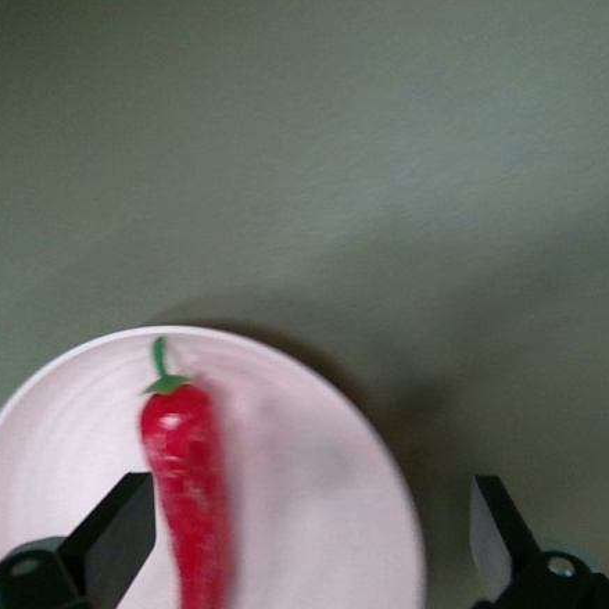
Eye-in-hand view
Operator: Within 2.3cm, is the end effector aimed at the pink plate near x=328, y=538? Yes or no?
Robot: no
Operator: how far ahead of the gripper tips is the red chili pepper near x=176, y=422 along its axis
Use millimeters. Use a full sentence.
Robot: The forward distance from the fingertips along the gripper's axis to the red chili pepper near x=176, y=422 is 52mm.
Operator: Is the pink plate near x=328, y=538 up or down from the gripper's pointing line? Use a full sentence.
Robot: For pointing at the pink plate near x=328, y=538, the required vertical shift in the gripper's own frame is down.
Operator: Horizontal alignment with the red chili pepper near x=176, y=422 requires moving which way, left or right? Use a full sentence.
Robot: Compared with the jaws, the red chili pepper near x=176, y=422 is off to the left.
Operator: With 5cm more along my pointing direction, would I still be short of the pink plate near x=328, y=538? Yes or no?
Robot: yes
